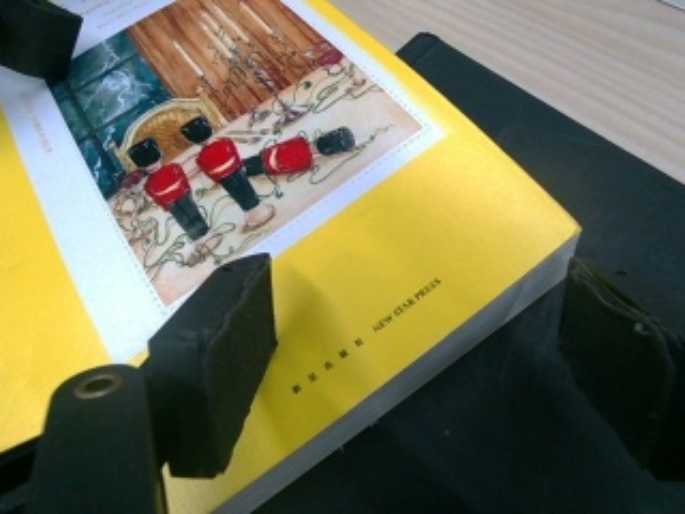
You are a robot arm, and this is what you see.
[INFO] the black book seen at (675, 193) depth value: 120 mm
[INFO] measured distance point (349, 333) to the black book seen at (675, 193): 99 mm
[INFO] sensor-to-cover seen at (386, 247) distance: 98 mm
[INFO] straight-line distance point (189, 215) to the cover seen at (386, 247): 48 mm
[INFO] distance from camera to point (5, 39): 141 mm
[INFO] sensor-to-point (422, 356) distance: 89 mm
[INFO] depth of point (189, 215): 112 mm
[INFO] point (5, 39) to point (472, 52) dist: 168 mm
